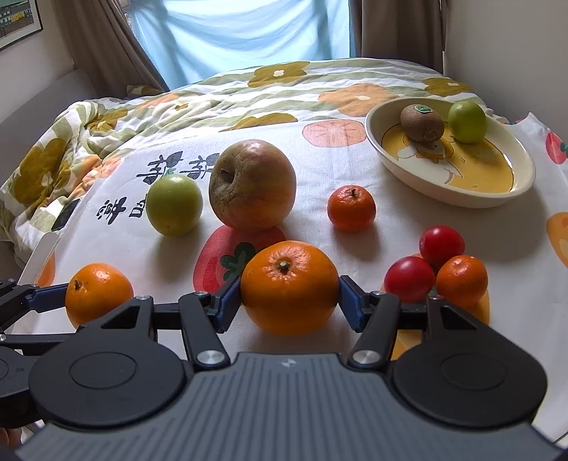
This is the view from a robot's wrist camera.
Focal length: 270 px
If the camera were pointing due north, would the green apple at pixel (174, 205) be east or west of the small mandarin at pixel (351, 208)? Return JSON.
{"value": "west"}
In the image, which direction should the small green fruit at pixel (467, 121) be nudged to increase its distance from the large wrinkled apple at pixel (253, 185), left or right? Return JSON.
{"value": "right"}
